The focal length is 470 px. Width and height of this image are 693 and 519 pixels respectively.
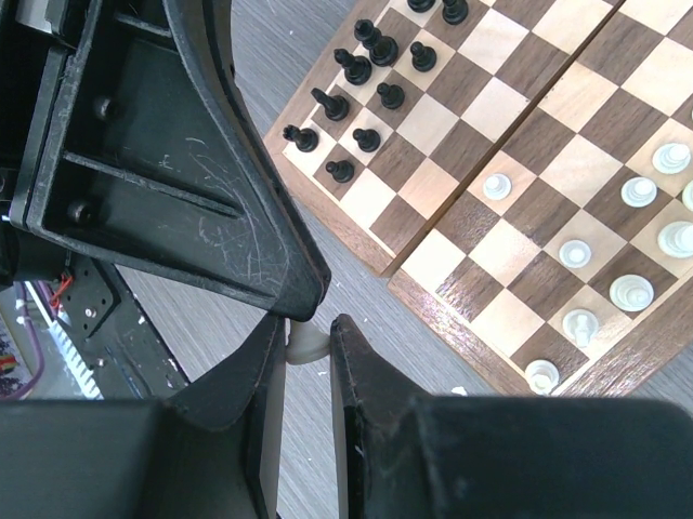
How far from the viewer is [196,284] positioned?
131mm

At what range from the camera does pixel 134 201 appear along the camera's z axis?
131 mm

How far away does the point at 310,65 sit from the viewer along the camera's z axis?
0.374 meters

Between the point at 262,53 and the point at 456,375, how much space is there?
301 millimetres

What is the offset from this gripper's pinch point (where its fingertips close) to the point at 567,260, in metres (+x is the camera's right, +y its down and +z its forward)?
(0.137, -0.020, 0.122)

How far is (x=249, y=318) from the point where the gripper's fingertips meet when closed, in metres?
0.261

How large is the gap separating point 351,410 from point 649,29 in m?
0.285

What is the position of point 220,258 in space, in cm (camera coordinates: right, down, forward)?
(-3.6, 0.0, 13.3)

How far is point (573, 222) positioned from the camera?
0.273 metres

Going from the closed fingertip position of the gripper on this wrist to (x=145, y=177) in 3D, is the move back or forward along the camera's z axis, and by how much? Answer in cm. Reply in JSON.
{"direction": "back", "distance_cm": 2.5}

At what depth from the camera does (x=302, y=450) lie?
14.77 inches

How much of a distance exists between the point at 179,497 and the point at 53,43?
0.389 ft

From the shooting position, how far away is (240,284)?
0.134 meters

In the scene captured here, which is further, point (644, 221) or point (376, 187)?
point (376, 187)

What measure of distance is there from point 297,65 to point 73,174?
293 mm

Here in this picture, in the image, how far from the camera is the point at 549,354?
278 mm

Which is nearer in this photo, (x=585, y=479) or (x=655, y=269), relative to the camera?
(x=585, y=479)

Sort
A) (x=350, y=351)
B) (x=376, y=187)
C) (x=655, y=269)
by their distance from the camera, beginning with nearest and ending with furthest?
1. (x=350, y=351)
2. (x=655, y=269)
3. (x=376, y=187)

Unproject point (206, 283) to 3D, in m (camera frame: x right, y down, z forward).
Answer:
(-0.040, 0.007, 0.132)

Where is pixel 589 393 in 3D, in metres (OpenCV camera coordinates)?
(0.136, 0.075, 0.270)

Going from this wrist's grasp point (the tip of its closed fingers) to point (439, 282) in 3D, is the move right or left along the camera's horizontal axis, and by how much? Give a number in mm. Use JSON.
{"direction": "right", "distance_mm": 71}

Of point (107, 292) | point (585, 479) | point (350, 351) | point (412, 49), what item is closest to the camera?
point (585, 479)

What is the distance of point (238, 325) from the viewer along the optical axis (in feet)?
1.317

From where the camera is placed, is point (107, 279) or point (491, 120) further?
point (107, 279)

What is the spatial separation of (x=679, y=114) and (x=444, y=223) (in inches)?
5.20

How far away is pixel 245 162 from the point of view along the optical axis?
0.126 m

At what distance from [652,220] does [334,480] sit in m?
0.280
